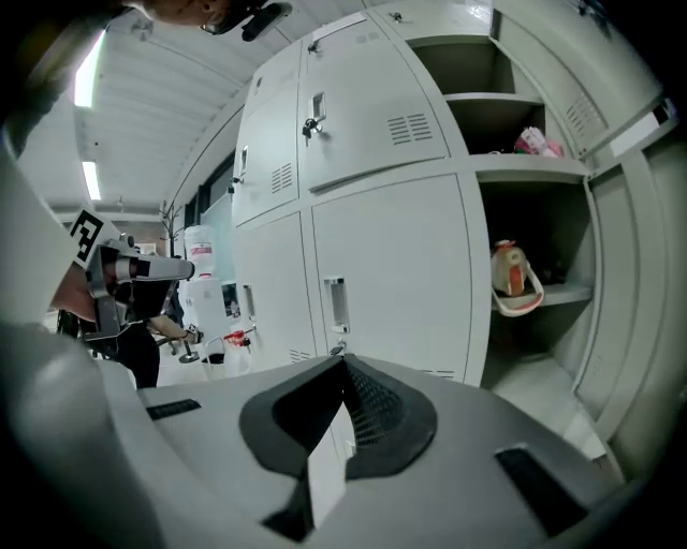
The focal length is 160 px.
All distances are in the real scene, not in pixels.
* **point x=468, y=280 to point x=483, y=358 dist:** 13.3 centimeters
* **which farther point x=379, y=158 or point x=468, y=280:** point x=379, y=158
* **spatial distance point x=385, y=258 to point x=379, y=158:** 17.3 centimeters
